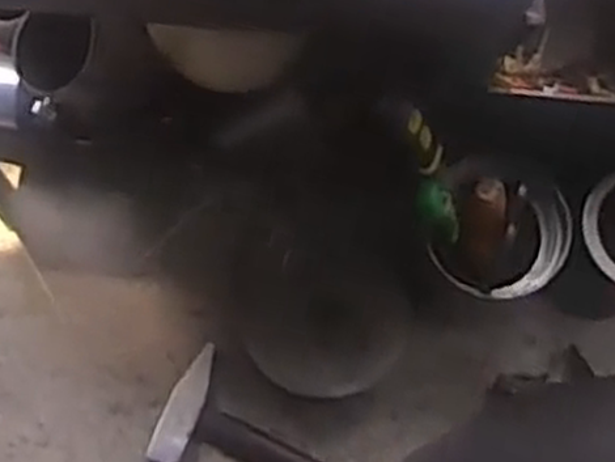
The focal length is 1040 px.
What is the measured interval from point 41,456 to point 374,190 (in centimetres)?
39.3

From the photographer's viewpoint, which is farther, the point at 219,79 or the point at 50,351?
the point at 50,351

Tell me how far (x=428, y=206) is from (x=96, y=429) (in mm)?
378

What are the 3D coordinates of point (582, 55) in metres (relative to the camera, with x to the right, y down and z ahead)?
(0.202, -0.130, 0.783)

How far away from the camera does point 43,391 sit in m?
0.955

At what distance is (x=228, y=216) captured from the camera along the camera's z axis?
0.944 metres

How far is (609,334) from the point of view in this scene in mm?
1029

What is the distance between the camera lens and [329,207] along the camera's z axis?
89.9 cm

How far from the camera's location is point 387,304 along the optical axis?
88.3 centimetres

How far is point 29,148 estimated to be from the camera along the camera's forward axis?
0.986 meters

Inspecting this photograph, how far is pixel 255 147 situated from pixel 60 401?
0.298m

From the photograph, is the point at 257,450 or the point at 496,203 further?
the point at 257,450

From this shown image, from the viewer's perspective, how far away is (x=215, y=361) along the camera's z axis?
0.951m

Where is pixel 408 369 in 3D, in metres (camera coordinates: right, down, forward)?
(0.091, 0.126, 0.957)

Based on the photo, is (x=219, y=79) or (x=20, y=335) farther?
(x=20, y=335)

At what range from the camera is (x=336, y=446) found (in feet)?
3.133

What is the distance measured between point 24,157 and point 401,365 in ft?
1.339

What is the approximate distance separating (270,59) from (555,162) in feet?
0.842

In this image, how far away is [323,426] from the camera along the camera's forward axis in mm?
940

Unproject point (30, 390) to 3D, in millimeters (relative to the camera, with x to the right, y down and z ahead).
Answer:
(-259, 150, 957)

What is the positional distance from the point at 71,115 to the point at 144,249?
14.4 centimetres
